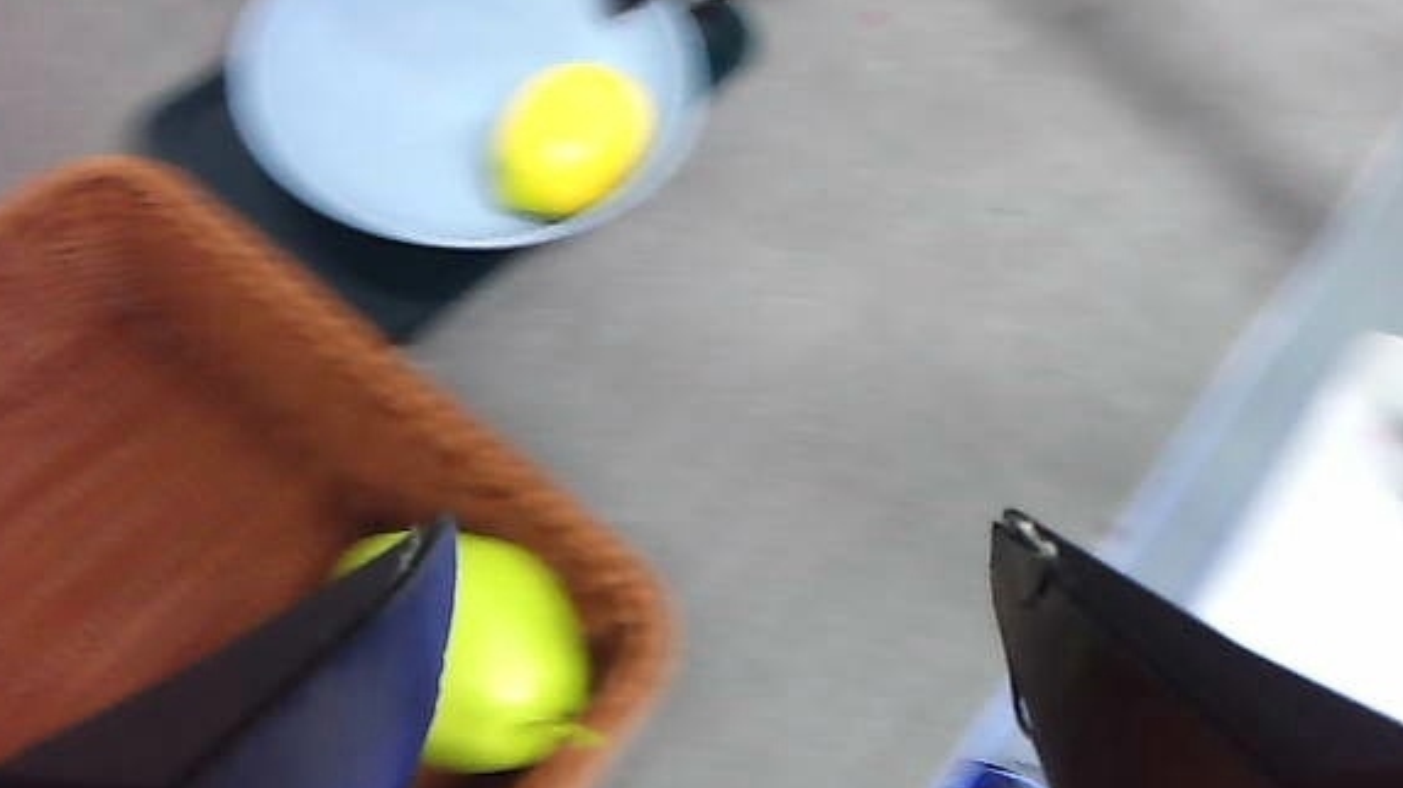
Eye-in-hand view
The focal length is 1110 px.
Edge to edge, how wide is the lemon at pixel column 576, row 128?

0.076 metres

